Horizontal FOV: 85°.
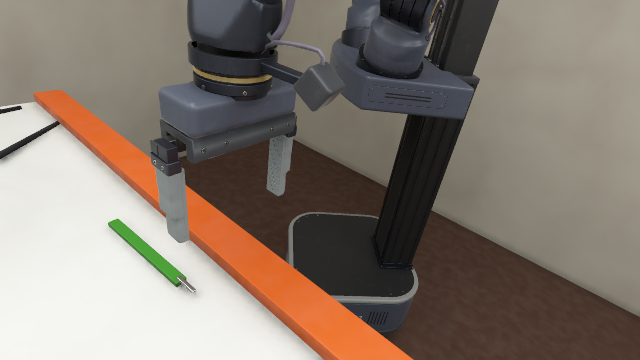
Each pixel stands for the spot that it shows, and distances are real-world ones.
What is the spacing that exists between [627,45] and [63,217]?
1.866m

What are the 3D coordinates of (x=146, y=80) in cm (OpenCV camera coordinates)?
(-93.4, -53.6, 190.0)

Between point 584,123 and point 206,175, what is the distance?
1.945 m

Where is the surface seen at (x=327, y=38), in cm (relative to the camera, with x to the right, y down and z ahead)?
(4.7, -89.6, 223.4)

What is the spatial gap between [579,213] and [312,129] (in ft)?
5.426

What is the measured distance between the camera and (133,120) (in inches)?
76.37

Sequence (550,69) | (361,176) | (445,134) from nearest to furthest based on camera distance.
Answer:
(445,134), (550,69), (361,176)

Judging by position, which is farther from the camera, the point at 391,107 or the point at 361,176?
the point at 361,176

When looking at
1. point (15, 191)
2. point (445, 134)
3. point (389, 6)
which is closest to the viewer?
point (15, 191)

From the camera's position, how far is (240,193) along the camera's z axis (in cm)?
203.0

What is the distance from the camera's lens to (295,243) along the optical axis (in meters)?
1.363

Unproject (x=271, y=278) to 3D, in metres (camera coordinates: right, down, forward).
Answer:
(-0.063, 0.128, 0.458)

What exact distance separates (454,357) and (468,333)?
5.73 inches

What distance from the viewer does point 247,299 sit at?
17.78 inches

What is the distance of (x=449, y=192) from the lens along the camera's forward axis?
2036 mm

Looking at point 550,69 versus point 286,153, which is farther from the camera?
point 550,69

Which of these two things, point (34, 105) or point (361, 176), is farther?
point (361, 176)

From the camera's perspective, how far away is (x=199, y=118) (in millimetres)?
255

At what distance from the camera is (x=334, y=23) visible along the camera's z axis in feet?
7.107

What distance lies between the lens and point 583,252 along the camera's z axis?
168.9 cm

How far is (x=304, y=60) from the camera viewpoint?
2413 mm

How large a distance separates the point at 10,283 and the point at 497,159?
6.225ft

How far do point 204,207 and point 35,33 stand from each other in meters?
1.494
